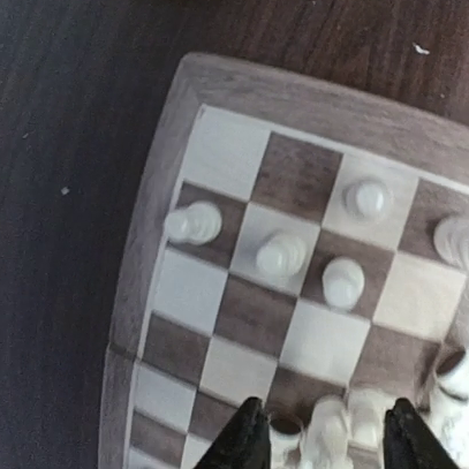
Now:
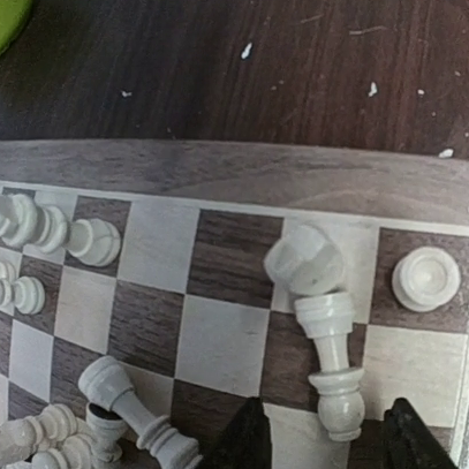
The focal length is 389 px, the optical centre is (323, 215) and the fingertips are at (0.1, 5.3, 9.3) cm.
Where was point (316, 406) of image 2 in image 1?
out of view
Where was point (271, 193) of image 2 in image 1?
out of view
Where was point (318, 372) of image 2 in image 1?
out of view
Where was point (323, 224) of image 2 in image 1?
out of view
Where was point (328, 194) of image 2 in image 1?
out of view
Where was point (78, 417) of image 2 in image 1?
[389, 397]
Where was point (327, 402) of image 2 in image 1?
out of view
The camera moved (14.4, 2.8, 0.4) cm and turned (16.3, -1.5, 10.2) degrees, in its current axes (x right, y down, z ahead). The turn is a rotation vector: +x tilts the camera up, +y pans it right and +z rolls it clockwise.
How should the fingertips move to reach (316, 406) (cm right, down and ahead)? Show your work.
Same point in image 1: out of view, so can't triangulate
Estimated depth ≈ 10.9 cm
Right of the camera ≈ -0.2 cm
Down from the camera ≈ 5.8 cm
Offset = (right, down, depth) - fingertips = (-0.2, 5.8, 10.9) - (0.1, 5.3, 9.3) = (-0.3, 0.5, 1.6) cm
Between the fingers? maybe
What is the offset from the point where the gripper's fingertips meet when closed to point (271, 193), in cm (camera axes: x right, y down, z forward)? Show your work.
Same point in image 1: out of view, so can't triangulate
Estimated depth ≈ 12.7 cm
Right of the camera = (x - centre x) · depth / focal length = (271 - 323) · 12.7 / 389 = -1.7 cm
Down from the camera = (y - centre y) · depth / focal length = (193 - 215) · 12.7 / 389 = -0.7 cm
Offset = (right, down, depth) - fingertips = (-1.7, -0.7, 12.7) - (0.1, 5.3, 9.3) = (-1.8, -6.0, 3.4) cm
Between the fingers? no
